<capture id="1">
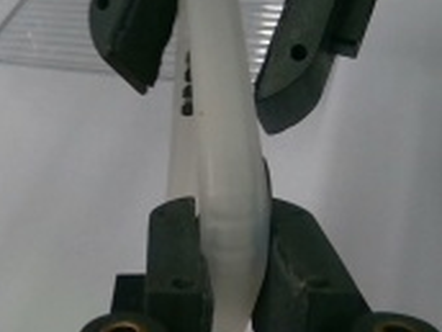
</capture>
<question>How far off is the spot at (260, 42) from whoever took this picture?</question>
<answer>That's 362 millimeters.</answer>
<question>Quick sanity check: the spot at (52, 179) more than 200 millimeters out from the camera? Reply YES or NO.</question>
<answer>YES.</answer>
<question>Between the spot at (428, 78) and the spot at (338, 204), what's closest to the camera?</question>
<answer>The closer one is the spot at (338, 204).</answer>
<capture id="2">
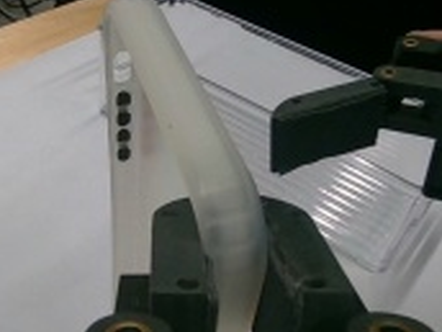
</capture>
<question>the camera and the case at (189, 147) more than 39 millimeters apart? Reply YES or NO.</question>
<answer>YES.</answer>
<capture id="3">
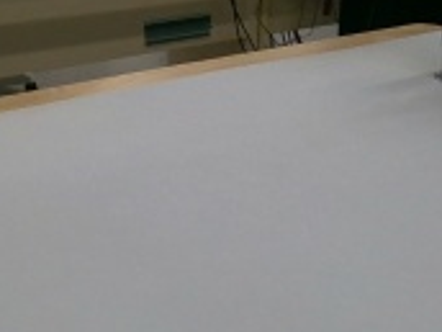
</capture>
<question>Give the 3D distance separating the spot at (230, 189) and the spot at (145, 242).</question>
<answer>Approximately 69 millimeters.</answer>
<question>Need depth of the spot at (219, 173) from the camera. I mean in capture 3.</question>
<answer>Approximately 327 millimeters.</answer>
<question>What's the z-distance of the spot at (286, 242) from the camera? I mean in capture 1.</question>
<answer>It's 77 millimeters away.</answer>
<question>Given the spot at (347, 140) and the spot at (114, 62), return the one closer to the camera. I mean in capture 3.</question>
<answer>I'd say the spot at (347, 140).</answer>
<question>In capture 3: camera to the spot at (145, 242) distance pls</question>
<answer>Roughly 261 millimeters from the viewpoint.</answer>
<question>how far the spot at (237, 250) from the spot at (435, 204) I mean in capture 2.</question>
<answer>About 386 millimeters.</answer>
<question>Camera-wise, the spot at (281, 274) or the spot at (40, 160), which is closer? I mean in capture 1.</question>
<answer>The spot at (281, 274).</answer>
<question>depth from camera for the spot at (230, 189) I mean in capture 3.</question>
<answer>I'd say 311 millimeters.</answer>
